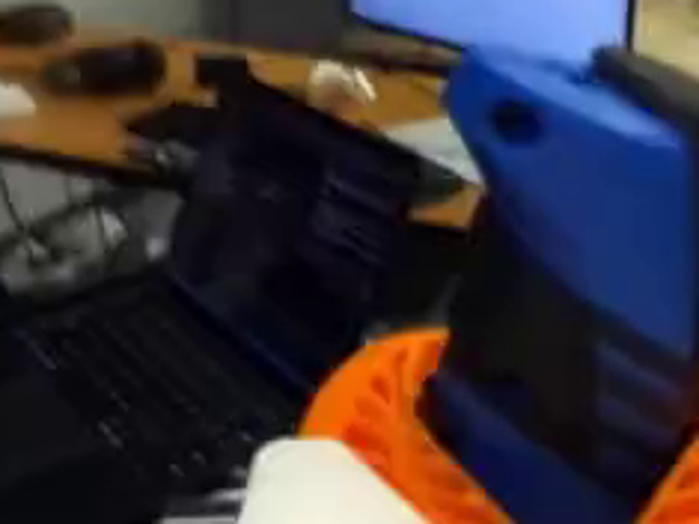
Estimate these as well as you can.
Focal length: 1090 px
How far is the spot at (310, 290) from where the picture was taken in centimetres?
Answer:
84.1
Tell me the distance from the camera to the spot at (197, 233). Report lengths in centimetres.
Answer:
97.4
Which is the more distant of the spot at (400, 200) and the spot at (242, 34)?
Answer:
spot at (242, 34)
